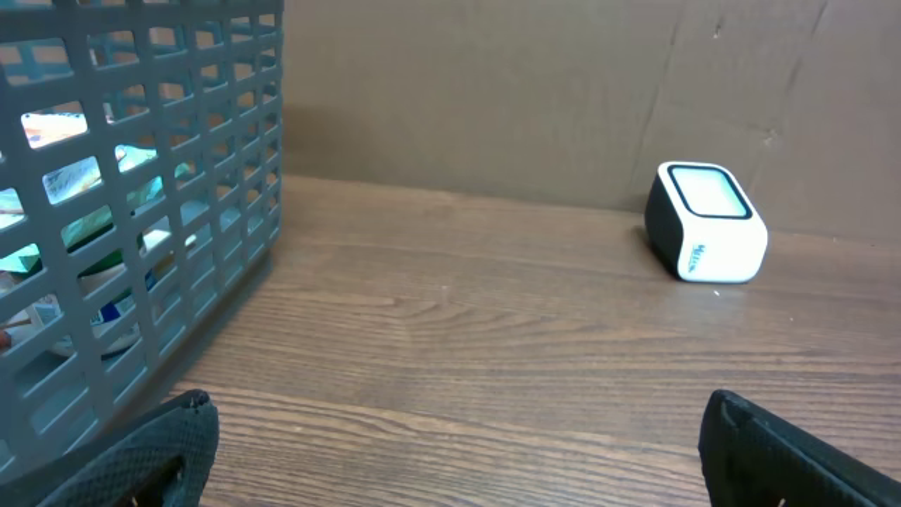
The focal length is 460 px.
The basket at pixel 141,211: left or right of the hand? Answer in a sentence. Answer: To bring the tool in line with the basket at pixel 141,211, nudge it left.
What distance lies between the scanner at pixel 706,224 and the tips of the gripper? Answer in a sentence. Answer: The straight-line distance between the gripper tips and the scanner at pixel 706,224 is 43.4 cm.
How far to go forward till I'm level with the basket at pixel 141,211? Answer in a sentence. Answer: Along the gripper's pointing direction, the basket at pixel 141,211 lies ahead of the fingertips by 14.0 cm.
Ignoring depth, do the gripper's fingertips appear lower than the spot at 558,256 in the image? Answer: Yes.
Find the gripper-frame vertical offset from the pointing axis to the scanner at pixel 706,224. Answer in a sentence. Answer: The up/down offset of the scanner at pixel 706,224 from the tool axis, in the end effector's frame, is 9.7 cm down.
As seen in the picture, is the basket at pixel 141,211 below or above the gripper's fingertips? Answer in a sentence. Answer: The basket at pixel 141,211 appears above the gripper's fingertips in the picture.
